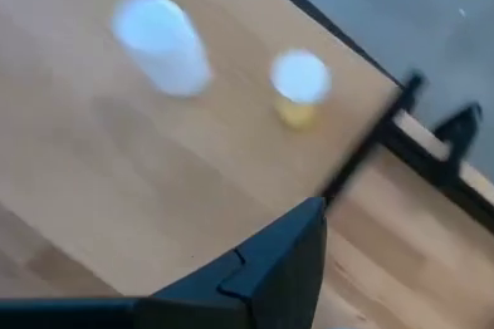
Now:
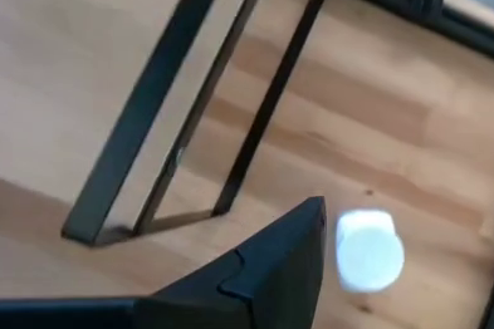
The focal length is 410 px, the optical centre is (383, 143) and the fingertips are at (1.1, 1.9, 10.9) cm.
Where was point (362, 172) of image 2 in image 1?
[359, 299]
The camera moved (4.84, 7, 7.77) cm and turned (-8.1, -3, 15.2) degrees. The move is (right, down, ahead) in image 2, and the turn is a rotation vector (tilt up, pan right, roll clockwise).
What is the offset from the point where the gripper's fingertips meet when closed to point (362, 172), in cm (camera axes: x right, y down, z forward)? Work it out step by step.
Match in image 1: (359, 299)
Lens distortion: small
Without the rotation = (359, 299) rotated by (8.1, 3, -15.2) degrees = (413, 234)
Disparity in y = 234 - 172 = 62 px
Pixels from centre = 234 - 143 = 91 px
Depth = (focal length * move down - pixels from centre * move ahead) / disparity = (410 * 7 - 91 * 7.77) / 62 = (2870 - 707.07) / 62 = 2162.93 / 62 = 34.9 cm
Right of the camera = (x - centre x) * depth / focal length = (362 - 383) * 34.9 / 410 = -1.8 cm
Down from the camera = (y - centre y) * depth / focal length = (172 - 143) * 34.9 / 410 = 2.5 cm
Offset = (right, down, depth) - fingertips = (-1.8, 2.5, 34.9) - (1.1, 1.9, 10.9) = (-2.9, 0.6, 24.0) cm
Would closing now pinch that exact spot? no
